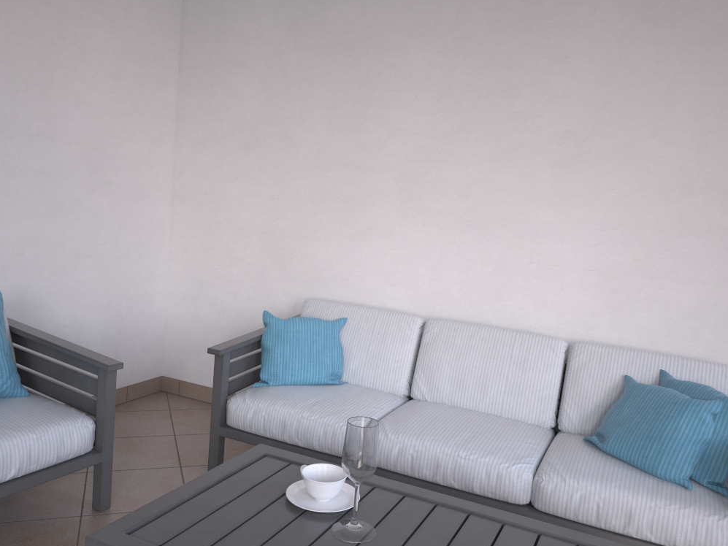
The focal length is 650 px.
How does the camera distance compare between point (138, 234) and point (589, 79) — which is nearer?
point (589, 79)

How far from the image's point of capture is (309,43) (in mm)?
3471

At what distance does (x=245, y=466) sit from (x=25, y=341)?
1391 millimetres

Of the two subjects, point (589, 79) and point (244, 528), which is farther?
point (589, 79)

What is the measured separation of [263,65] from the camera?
3600 mm

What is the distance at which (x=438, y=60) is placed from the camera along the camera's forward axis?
318 cm

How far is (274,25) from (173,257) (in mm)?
1491

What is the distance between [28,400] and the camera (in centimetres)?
251

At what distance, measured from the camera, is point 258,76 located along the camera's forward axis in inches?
143

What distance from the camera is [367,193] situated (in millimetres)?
3384

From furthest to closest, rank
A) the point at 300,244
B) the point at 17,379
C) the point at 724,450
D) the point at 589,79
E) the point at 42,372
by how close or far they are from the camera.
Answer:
the point at 300,244 > the point at 589,79 > the point at 42,372 > the point at 17,379 > the point at 724,450

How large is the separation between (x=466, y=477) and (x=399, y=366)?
0.77m

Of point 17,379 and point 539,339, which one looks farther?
point 539,339

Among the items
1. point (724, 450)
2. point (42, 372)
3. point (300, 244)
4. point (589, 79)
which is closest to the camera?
point (724, 450)

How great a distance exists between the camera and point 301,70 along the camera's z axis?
11.5ft

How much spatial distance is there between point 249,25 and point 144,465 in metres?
2.39

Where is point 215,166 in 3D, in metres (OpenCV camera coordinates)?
(-0.87, -0.63, 3.78)

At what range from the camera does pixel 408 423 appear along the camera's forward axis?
8.65 ft

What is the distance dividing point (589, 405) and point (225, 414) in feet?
5.16

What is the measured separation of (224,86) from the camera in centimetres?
372

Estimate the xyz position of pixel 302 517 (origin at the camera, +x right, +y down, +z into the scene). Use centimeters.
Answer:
(-16, 63, 167)

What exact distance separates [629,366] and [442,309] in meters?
0.92

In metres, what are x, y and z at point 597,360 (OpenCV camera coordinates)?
(0.99, 0.37, 2.75)
